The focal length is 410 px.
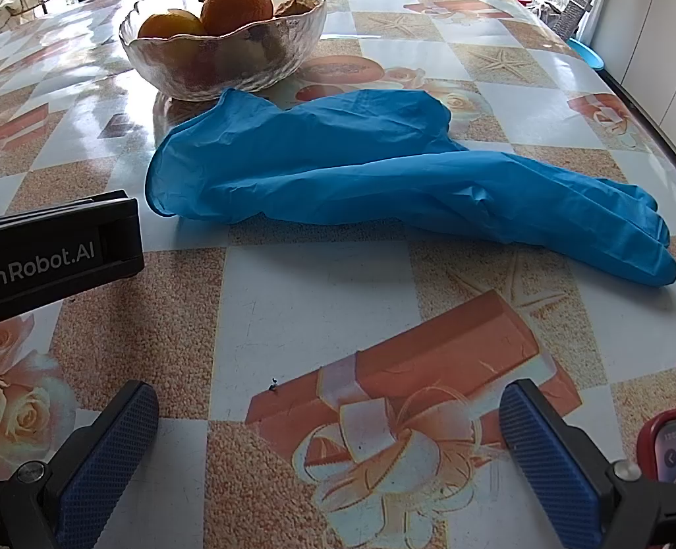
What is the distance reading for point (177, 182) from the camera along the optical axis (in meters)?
0.137

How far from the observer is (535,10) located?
4.191ft

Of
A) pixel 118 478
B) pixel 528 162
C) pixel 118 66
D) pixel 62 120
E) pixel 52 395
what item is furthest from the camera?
pixel 118 66

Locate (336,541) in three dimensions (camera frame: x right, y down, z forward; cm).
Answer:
(0.0, 7.0, 9.0)

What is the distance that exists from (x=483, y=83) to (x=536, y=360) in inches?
7.03

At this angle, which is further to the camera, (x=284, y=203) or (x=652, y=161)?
(x=652, y=161)

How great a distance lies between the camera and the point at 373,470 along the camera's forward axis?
102mm

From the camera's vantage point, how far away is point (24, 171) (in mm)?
175

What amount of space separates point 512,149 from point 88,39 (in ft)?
1.250

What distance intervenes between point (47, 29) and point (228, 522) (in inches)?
21.77

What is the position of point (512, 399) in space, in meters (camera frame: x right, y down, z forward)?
(0.049, 0.035, 0.102)

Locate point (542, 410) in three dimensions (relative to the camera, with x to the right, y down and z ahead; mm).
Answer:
(52, 34, 89)

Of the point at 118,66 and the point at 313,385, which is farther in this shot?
the point at 118,66

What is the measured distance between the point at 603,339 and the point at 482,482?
0.229 feet

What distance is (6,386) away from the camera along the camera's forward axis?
0.107 meters

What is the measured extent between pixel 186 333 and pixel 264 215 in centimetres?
5.5

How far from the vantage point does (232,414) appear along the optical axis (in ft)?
0.360

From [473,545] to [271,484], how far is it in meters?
0.059

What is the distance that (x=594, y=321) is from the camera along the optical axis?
127mm

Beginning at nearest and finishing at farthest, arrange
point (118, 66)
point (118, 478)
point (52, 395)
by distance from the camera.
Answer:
point (118, 478) → point (52, 395) → point (118, 66)

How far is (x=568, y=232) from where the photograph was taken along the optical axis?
0.449ft

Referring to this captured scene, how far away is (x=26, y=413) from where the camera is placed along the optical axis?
0.103m

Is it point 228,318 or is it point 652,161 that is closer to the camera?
point 228,318
